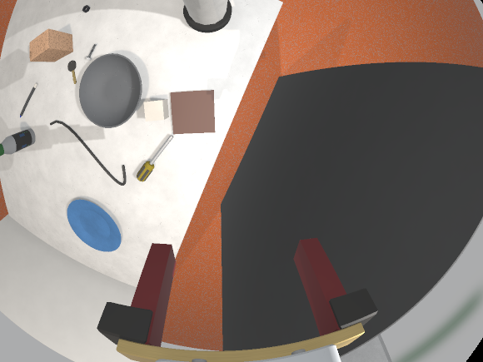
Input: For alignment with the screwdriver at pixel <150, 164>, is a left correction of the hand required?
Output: yep
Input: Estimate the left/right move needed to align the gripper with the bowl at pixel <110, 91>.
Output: left: 23.4 cm
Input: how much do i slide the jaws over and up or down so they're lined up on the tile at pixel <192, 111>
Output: left: 5.8 cm, up: 4.4 cm
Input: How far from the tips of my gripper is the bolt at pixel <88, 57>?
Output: 44.9 cm
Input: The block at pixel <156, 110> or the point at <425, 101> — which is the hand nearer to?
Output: the block at pixel <156, 110>
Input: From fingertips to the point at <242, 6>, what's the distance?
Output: 40.6 cm
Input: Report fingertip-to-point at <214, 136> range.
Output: 30.5 cm
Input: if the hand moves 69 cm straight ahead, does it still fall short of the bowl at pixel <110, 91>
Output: nope
